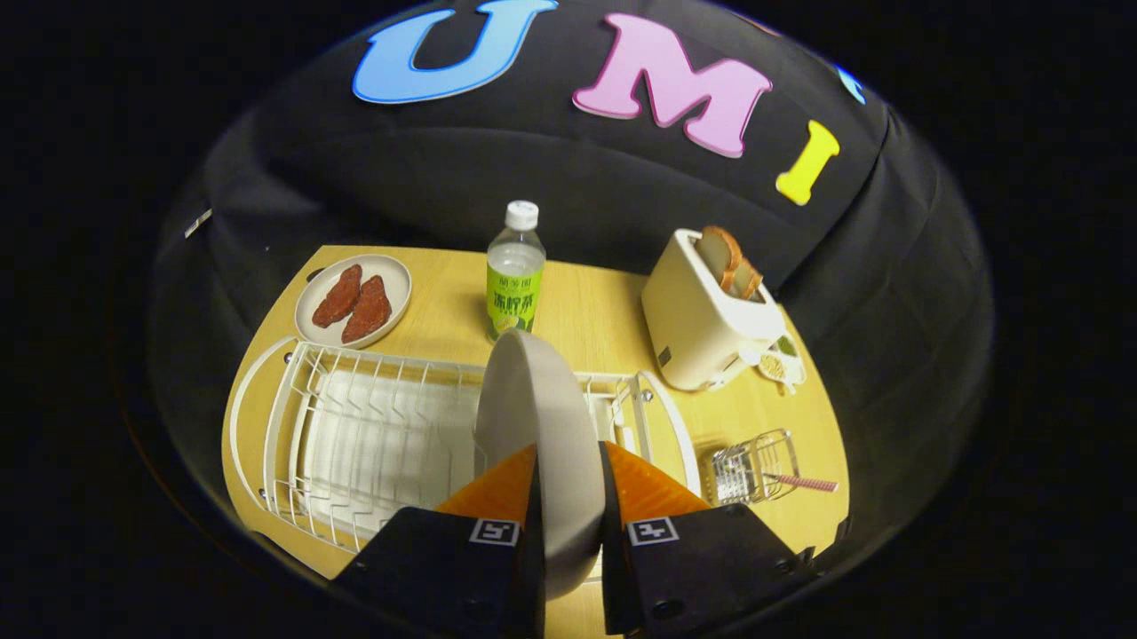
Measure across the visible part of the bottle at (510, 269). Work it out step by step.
True size ≈ 5.8 cm
Edge pixels: (486, 269), (544, 269)
Size in the image = 544 - 486 = 58 px
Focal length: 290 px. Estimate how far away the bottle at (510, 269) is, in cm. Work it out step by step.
Depth = focal length · true size / size in the image = 290 · 5.8 / 58 = 29.0 cm
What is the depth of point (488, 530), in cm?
6.0
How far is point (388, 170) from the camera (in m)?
0.357
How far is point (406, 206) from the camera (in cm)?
43.1
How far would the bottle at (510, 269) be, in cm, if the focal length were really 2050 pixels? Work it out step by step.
Depth = focal length · true size / size in the image = 2050 · 5.8 / 58 = 205.0 cm
